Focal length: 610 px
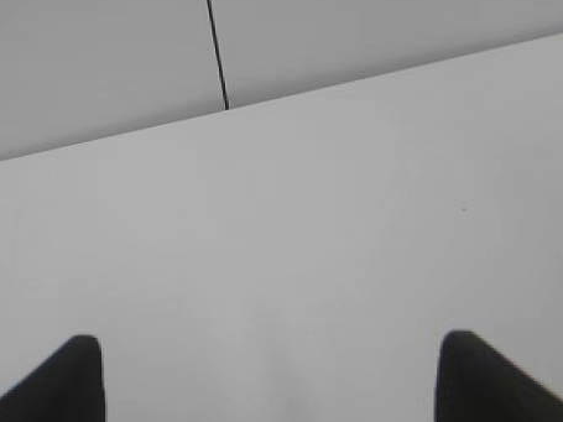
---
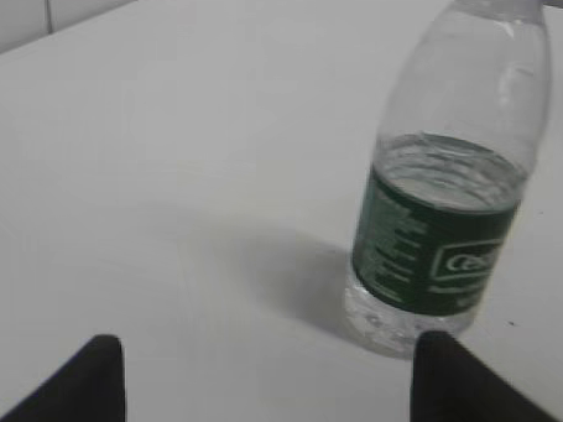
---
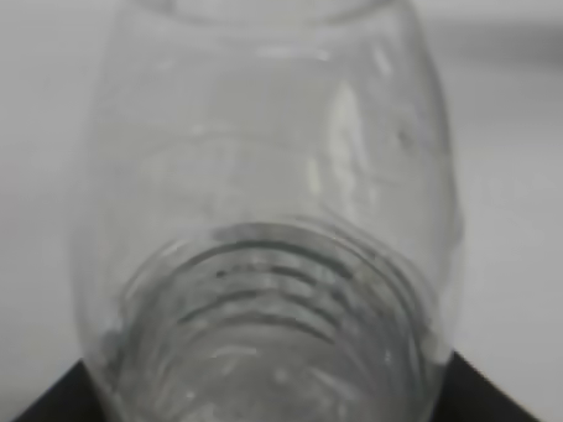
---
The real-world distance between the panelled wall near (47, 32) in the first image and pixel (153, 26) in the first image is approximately 8 centimetres.
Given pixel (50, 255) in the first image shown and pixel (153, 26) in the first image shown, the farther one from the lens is pixel (153, 26) in the first image shown.
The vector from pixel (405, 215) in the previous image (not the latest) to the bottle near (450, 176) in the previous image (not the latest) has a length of 2 centimetres.
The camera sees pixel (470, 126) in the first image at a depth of 44 centimetres.
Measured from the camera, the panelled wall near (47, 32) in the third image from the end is 44 centimetres away.
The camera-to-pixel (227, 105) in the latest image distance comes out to 31 centimetres.
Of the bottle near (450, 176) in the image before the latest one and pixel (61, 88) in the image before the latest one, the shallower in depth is the bottle near (450, 176) in the image before the latest one.
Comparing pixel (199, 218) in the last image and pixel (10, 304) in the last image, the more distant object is pixel (199, 218) in the last image.
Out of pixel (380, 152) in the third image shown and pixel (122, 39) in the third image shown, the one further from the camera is pixel (122, 39) in the third image shown.
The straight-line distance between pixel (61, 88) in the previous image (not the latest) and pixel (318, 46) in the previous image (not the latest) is 23 centimetres.
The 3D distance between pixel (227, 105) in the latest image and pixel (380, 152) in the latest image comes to 8 centimetres.
